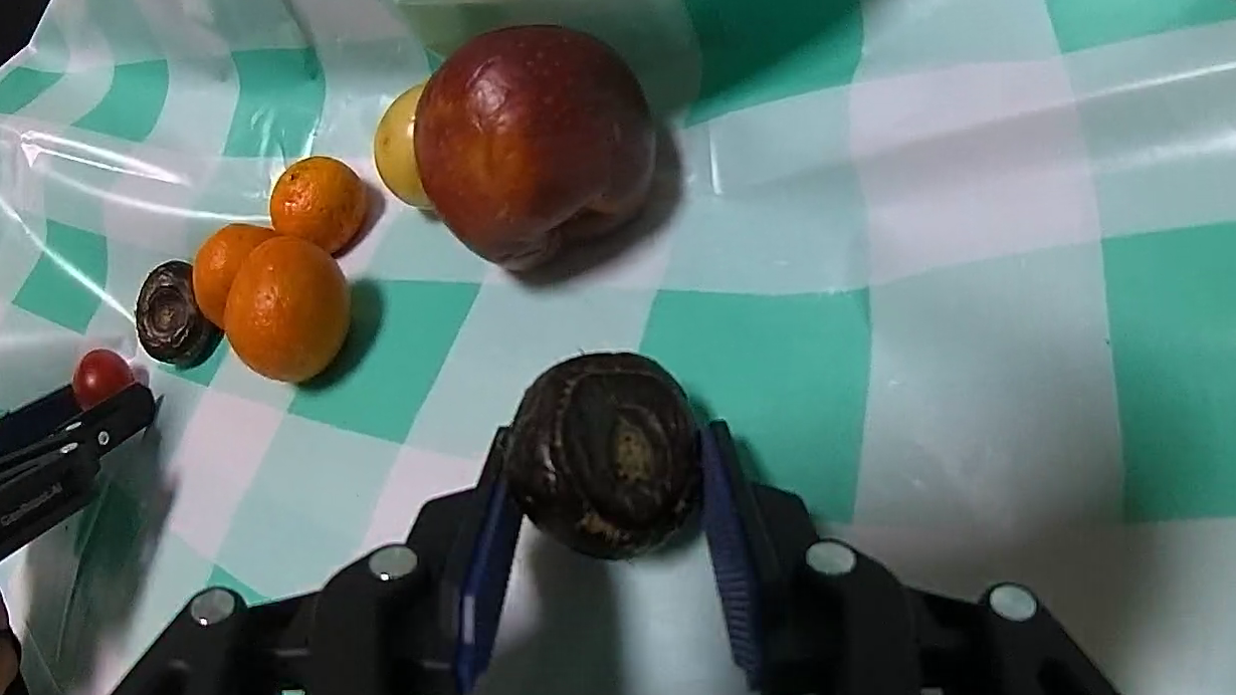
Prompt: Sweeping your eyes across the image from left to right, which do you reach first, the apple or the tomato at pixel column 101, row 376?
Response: The tomato.

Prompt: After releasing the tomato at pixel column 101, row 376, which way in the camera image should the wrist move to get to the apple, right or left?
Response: Right.

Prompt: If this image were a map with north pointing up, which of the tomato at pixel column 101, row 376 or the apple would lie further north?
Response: The apple.

